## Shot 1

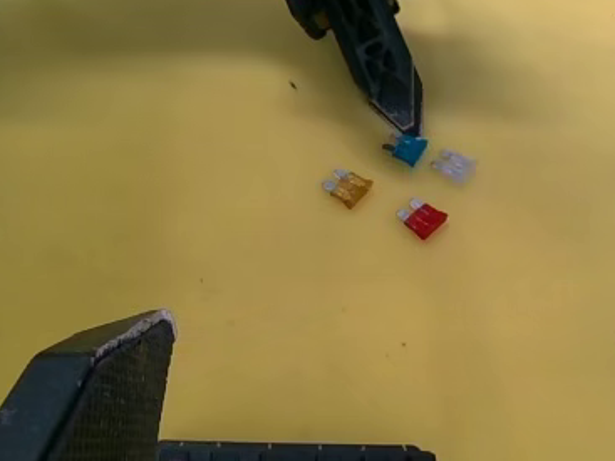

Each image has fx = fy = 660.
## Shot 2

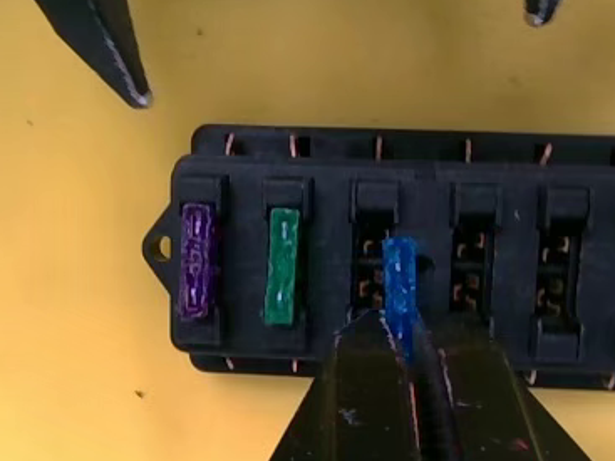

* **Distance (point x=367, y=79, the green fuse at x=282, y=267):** 4 centimetres
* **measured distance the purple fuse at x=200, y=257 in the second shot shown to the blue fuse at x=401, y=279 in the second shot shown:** 4 centimetres
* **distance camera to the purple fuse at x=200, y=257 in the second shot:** 12 centimetres
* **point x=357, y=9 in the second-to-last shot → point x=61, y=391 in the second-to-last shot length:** 27 centimetres
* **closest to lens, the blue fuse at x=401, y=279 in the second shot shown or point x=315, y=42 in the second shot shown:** the blue fuse at x=401, y=279 in the second shot shown
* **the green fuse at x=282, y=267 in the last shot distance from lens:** 11 centimetres
